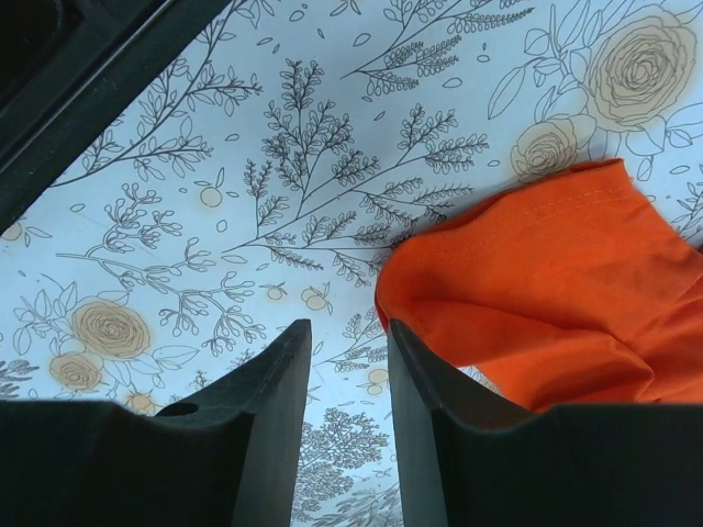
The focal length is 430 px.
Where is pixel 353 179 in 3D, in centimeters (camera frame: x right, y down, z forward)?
(0.1, -3.7, 17.9)

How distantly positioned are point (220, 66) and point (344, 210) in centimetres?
7.3

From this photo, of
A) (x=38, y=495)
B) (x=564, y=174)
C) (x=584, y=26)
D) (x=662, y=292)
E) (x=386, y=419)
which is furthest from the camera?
(x=386, y=419)

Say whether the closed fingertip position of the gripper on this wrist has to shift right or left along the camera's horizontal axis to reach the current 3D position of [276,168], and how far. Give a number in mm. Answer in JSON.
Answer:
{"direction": "left", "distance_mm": 30}

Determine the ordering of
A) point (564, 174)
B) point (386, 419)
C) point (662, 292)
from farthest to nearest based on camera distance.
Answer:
point (386, 419) > point (662, 292) > point (564, 174)

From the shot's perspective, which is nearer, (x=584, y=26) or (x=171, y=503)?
(x=171, y=503)

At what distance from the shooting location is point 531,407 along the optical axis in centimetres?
23.5

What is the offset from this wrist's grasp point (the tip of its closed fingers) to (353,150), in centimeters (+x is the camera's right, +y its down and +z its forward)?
(0.2, -6.6, 2.4)

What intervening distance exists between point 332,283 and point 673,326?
16.6cm

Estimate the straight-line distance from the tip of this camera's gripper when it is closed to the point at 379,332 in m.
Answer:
0.076

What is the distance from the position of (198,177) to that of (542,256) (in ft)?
0.505

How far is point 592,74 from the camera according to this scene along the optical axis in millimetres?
158

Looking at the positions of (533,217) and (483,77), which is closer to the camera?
(483,77)

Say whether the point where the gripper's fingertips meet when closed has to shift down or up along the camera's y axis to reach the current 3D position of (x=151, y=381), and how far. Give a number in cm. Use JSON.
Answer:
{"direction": "down", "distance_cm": 4.4}

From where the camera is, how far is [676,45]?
6.03 inches

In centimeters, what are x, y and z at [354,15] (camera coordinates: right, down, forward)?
(0.1, -8.7, 14.8)

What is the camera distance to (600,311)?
0.684 ft

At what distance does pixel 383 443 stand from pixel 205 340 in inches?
5.05

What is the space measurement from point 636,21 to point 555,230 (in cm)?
8.0

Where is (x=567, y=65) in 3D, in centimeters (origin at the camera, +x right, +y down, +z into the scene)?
(7.9, -7.4, 15.6)

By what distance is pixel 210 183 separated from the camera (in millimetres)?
180

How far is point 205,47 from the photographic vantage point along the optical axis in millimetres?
153

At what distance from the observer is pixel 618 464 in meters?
0.031

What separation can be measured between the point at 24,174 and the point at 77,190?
20 mm

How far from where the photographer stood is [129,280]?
0.205m

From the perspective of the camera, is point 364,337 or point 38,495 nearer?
point 38,495

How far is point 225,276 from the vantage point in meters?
0.204
